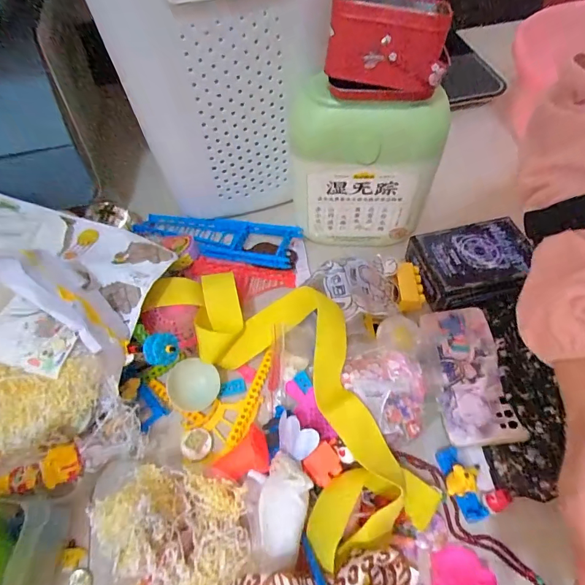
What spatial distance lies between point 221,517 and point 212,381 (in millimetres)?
154

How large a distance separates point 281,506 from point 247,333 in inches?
7.08

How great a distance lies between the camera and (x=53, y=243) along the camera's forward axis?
1.530 ft

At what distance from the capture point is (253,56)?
41.9 cm

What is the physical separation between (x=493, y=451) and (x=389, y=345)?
0.143 meters

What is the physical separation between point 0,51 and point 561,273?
0.548 meters

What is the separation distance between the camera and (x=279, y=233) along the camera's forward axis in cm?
55.1

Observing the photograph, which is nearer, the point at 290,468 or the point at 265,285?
the point at 290,468

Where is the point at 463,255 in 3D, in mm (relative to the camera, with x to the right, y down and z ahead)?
(213, -46, 496)

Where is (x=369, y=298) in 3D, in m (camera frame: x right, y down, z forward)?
(0.091, 0.008, 0.472)

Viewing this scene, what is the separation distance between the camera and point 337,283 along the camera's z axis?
1.523 ft

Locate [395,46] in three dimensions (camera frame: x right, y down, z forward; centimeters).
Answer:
(9.0, -21.6, 35.0)

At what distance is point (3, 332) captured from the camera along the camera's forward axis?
37.4cm

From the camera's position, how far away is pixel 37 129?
0.478m

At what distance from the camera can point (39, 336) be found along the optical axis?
1.227 feet

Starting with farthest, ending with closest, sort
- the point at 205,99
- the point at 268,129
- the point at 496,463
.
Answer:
the point at 268,129 → the point at 205,99 → the point at 496,463

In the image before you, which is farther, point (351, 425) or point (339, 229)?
point (339, 229)

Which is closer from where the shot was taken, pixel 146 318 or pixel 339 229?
pixel 146 318

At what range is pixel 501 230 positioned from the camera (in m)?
0.515

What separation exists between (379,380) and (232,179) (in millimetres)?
324

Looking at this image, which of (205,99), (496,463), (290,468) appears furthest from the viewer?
(205,99)

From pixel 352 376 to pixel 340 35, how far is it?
32.7 cm

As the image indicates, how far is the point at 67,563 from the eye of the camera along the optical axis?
0.364 metres
